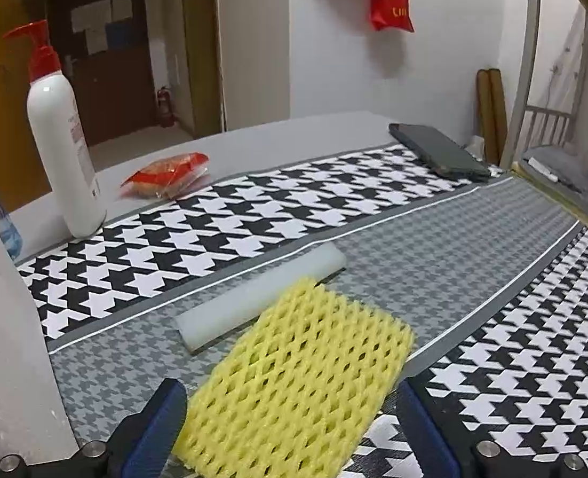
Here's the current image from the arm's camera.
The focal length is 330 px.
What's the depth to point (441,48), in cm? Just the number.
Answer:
145
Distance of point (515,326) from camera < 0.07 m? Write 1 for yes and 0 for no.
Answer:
0
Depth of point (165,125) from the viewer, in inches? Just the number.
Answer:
127
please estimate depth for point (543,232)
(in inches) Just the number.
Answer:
10
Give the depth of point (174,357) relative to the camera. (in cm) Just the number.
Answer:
15
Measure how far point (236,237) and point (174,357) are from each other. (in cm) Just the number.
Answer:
11
